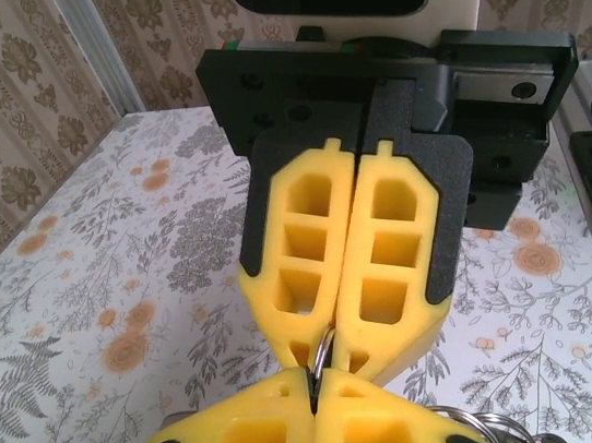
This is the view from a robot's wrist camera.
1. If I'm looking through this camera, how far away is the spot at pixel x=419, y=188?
Somewhere near 10.0 centimeters.
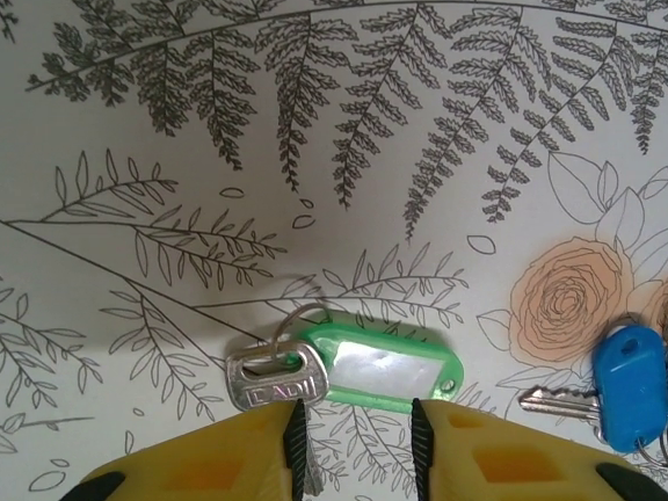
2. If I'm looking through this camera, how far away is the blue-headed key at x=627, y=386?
Somewhere near 13.4 centimeters.
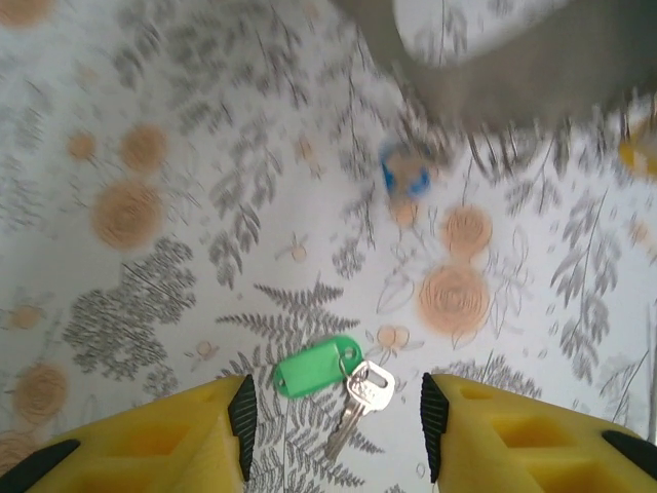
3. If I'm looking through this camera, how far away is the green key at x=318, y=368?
Somewhere near 21.3 centimeters.
